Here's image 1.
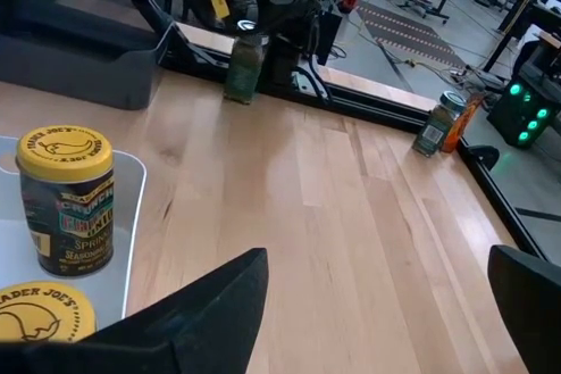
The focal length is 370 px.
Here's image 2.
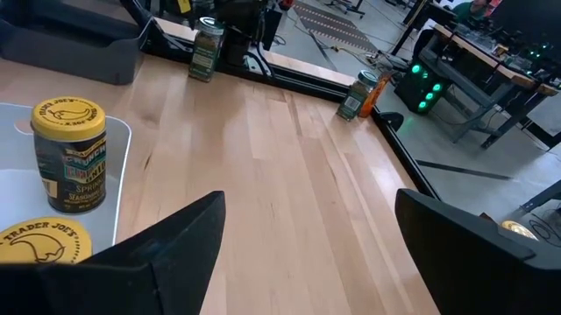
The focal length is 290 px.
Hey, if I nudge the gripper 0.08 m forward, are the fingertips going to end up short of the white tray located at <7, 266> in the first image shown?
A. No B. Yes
B
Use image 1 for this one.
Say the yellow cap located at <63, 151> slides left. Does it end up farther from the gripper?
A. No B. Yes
B
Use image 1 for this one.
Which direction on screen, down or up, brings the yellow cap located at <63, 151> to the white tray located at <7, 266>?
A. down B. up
A
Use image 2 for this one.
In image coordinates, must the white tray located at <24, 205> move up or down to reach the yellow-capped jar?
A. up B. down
A
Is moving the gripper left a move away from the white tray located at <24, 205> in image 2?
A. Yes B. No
B
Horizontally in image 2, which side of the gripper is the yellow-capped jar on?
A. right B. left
B
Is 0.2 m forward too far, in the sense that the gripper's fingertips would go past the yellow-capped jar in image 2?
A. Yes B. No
A
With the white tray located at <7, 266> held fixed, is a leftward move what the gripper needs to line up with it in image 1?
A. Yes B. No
A
